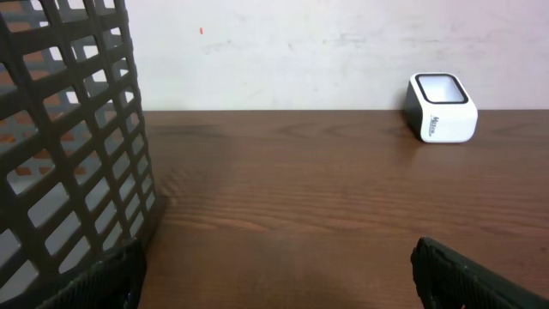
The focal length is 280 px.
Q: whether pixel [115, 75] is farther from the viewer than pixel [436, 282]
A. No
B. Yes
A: B
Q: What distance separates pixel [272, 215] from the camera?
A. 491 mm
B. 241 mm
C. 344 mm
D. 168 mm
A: C
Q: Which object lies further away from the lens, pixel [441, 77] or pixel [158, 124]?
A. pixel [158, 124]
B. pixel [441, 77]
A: A
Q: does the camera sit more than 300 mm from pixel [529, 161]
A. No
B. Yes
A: B
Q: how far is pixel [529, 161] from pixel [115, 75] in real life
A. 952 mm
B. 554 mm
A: B
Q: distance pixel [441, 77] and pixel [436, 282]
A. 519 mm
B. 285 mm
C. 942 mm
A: A
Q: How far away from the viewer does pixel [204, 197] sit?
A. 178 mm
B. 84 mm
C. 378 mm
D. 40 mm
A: C
